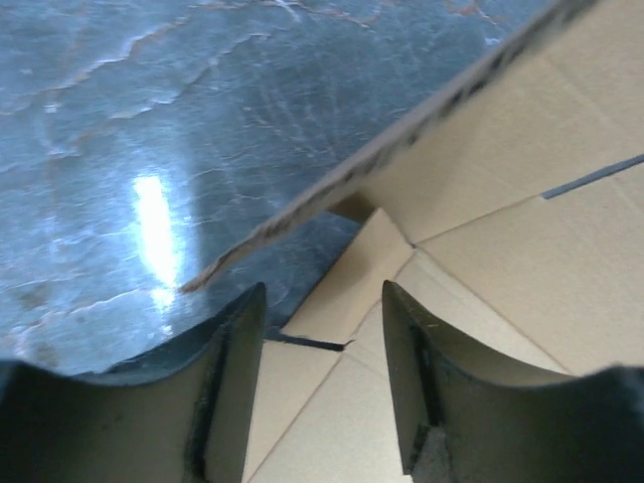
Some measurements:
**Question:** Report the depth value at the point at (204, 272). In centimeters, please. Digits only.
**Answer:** 17

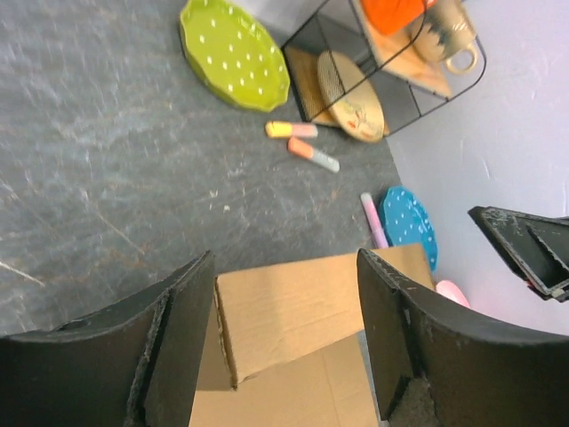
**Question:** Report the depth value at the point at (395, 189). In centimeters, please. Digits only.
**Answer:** 73

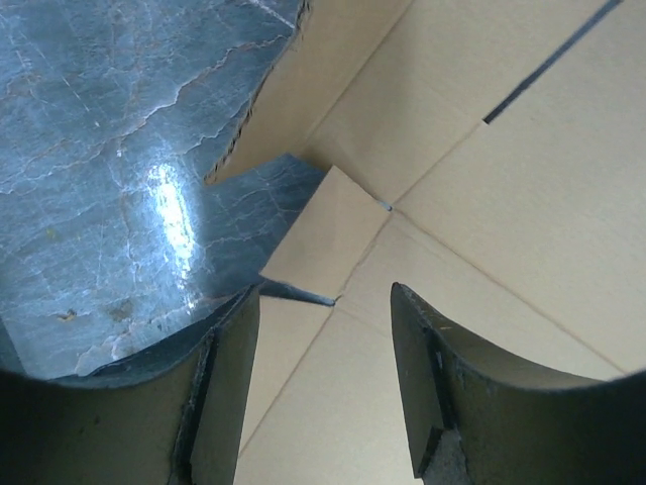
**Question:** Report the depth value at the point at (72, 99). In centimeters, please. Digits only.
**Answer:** 16

